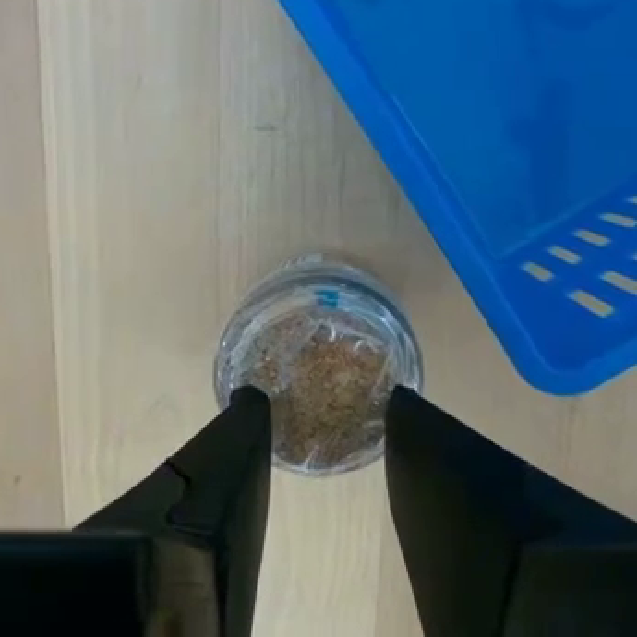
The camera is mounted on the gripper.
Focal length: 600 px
Operator: Is the small spice jar at a distance of less than 1.4 inches from the tips of the gripper fingers?
Robot: Yes.
Operator: Looking at the image, is the bright blue slotted basket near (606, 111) situated on the gripper's left or right?
Robot: I'd say right.
Operator: what is distance of the bright blue slotted basket to the camera
I need it in inches.
Robot: Roughly 5.3 inches.
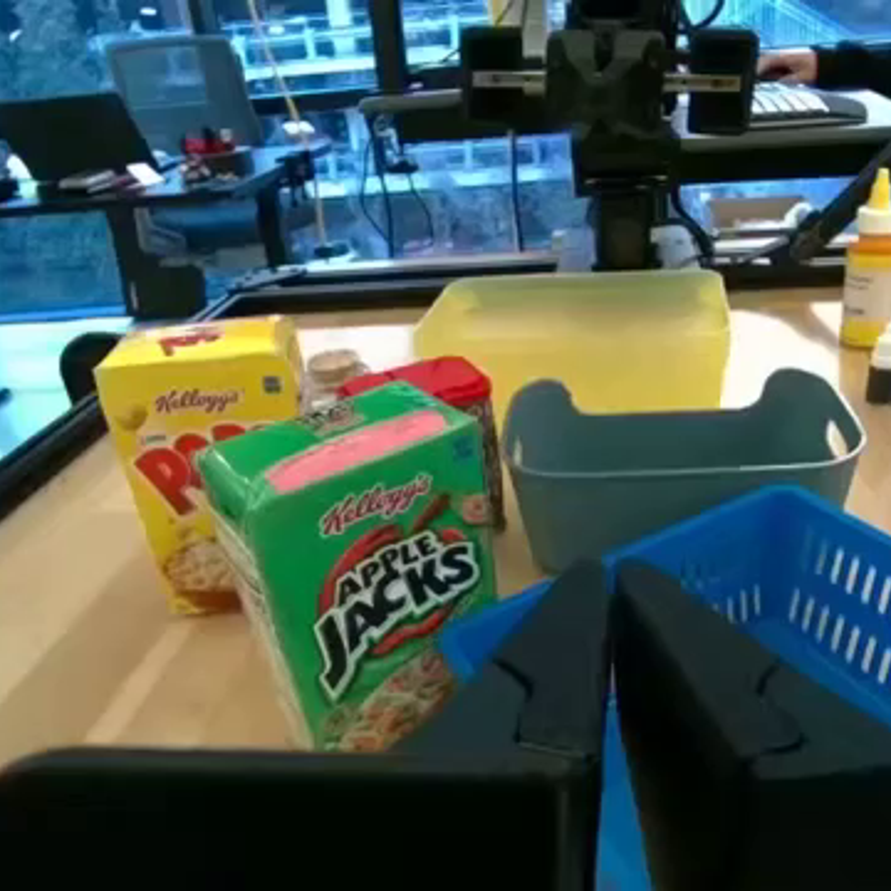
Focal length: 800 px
Operator: Is the blue basket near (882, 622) at a distance of less than 4 inches from the tips of the gripper fingers?
Robot: No.
Operator: Looking at the image, is the yellow box near (201, 382) situated on the gripper's left or right?
Robot: I'd say left.
Operator: what is distance of the green box near (350, 503) to the camera
I need it in inches.
Robot: Roughly 8.8 inches.
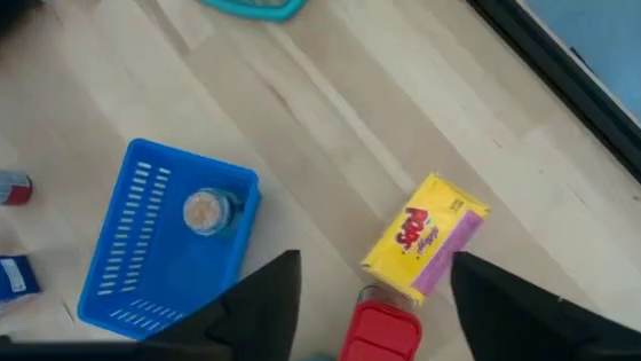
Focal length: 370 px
Operator: Is the blue basket near (161, 268) at a distance of less than 6.5 inches from the tips of the gripper fingers?
Robot: No.
Operator: Looking at the image, is the red box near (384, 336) situated on the gripper's left or right?
Robot: I'd say right.
Operator: what is distance of the red box to the camera
I need it in inches.
Robot: Roughly 9.9 inches.
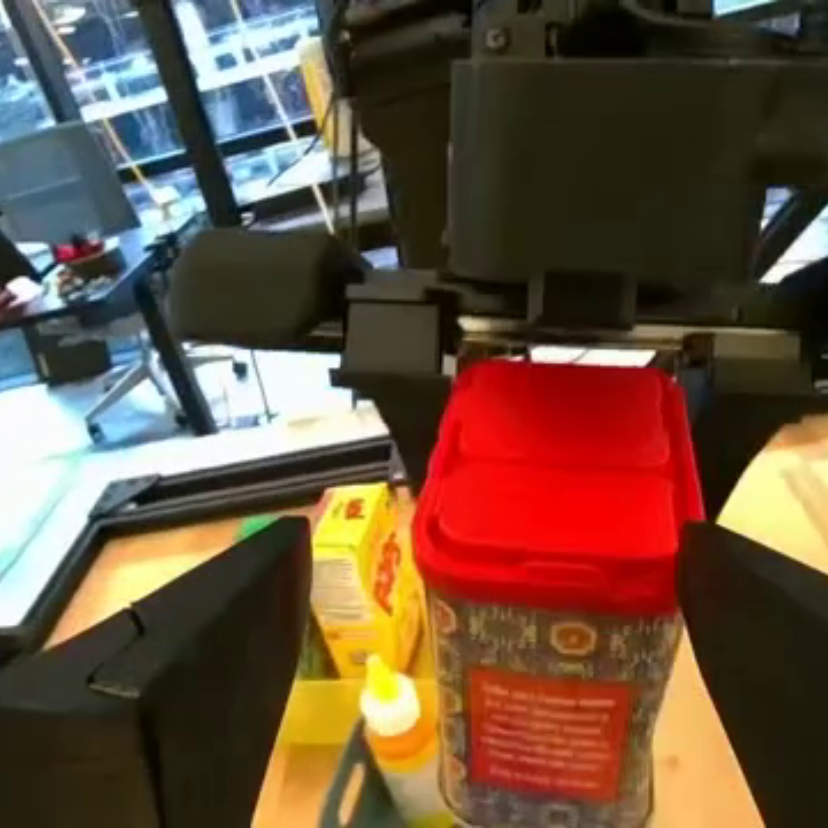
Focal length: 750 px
Operator: Looking at the image, is the red-lidded tub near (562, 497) situated on the gripper's left or right?
Robot: I'd say right.
Operator: what is distance of the red-lidded tub to the camera
I need it in inches.
Robot: Roughly 4.8 inches.
